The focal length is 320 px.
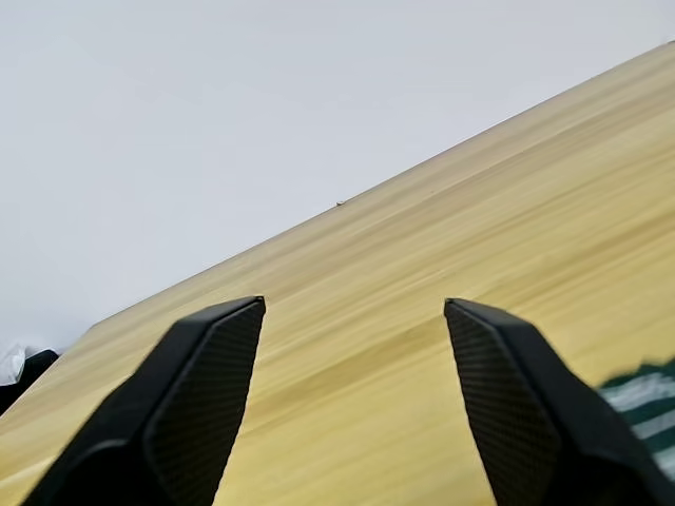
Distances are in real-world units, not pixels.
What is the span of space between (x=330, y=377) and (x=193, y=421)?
0.229m

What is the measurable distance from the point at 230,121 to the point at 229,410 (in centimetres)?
63.1

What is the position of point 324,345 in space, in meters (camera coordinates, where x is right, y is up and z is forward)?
(-0.018, -0.072, 0.322)

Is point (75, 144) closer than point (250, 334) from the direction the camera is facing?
No

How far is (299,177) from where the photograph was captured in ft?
2.149

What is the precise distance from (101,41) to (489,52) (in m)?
0.672

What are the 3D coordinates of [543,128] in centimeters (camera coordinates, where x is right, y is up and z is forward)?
(36.3, 26.3, 57.7)

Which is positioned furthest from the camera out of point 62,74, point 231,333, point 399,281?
point 62,74

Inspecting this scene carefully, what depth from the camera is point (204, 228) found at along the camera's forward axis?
0.672 meters

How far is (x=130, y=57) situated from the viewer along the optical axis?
0.530 meters

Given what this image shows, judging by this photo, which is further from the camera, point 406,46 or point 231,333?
point 406,46

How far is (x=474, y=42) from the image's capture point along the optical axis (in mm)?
584

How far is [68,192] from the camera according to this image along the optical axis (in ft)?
1.978

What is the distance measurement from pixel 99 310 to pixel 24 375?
0.236 m

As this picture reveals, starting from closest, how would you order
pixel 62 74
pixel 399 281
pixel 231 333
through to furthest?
pixel 231 333, pixel 399 281, pixel 62 74

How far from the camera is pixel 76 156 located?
1.901 ft

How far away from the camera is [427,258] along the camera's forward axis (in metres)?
0.374

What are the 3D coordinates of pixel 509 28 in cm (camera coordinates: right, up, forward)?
(30.4, 44.6, 57.8)

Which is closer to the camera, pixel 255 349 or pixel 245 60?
pixel 255 349

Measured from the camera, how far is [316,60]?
0.569 meters

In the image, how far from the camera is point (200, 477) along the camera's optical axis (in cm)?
6.4

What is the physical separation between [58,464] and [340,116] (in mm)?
660

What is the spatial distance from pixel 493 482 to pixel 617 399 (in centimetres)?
14.5
